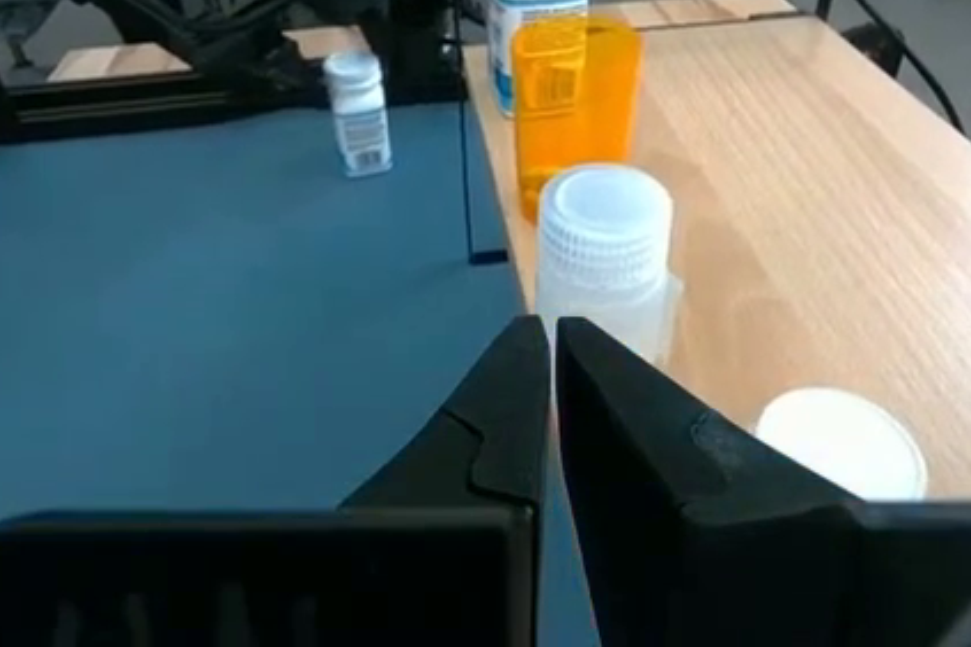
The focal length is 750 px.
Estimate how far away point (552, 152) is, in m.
0.256
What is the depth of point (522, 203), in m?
0.272
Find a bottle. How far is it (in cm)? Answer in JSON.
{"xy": [356, 113], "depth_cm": 53.4}
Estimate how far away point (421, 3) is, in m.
0.597
